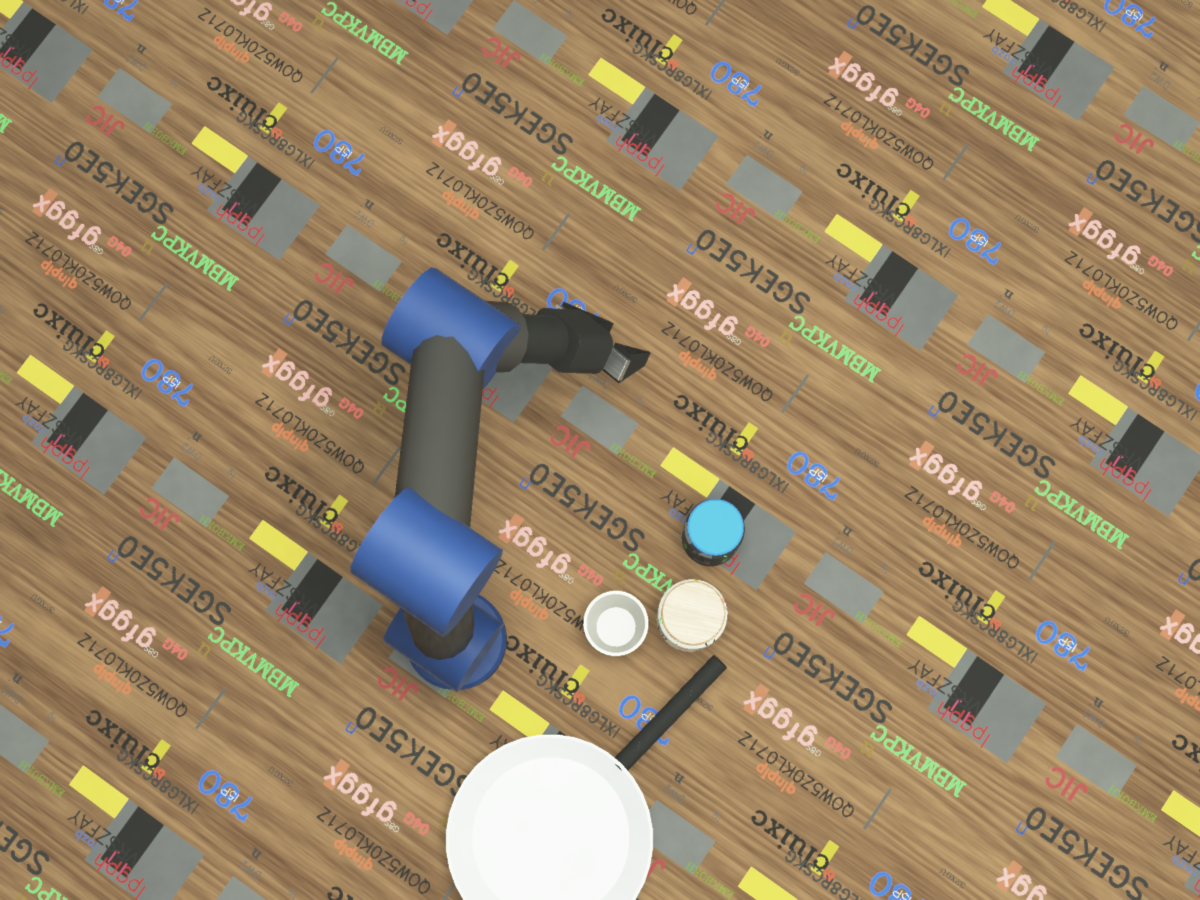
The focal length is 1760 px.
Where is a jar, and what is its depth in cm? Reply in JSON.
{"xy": [691, 615], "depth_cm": 201.6}
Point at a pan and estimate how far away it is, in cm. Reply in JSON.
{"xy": [560, 815], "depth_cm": 208.6}
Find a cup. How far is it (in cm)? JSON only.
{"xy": [615, 623], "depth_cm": 212.1}
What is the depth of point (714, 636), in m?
2.01
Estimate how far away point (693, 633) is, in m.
2.01
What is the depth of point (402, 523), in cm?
150.3
